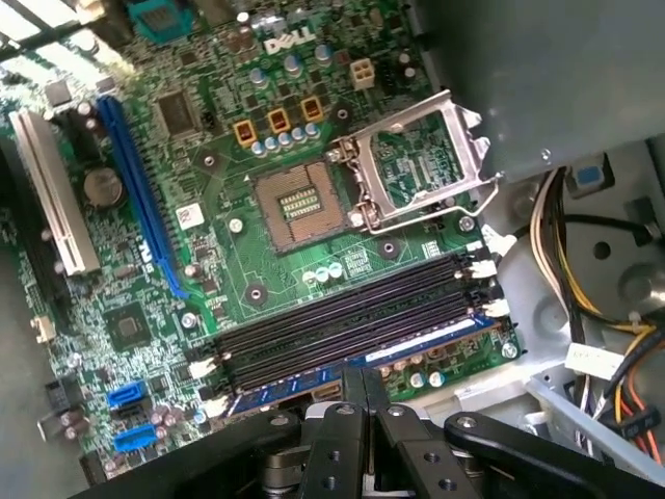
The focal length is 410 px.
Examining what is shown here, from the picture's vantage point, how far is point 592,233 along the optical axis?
0.750 ft

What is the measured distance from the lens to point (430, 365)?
221 millimetres

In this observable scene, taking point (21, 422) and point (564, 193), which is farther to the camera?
point (564, 193)

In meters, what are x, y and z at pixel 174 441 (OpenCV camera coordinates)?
(-0.087, 0.103, 0.224)

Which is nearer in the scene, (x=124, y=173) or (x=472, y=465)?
(x=472, y=465)

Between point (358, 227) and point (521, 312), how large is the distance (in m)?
0.104

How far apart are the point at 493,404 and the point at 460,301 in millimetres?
70

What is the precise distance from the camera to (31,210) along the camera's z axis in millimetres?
213

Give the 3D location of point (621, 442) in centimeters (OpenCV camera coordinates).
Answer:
(10.8, 7.0, 15.2)

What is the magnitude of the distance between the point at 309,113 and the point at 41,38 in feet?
0.488

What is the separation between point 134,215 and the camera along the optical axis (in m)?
0.220

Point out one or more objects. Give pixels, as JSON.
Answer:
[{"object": "narrow dark blue-green ram stick", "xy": [365, 362]}]

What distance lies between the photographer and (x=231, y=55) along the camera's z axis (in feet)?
0.711

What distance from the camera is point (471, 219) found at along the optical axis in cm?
21.7

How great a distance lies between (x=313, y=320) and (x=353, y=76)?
0.413 feet

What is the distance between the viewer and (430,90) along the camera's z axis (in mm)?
217

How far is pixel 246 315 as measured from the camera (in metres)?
0.221

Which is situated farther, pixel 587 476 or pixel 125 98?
pixel 125 98
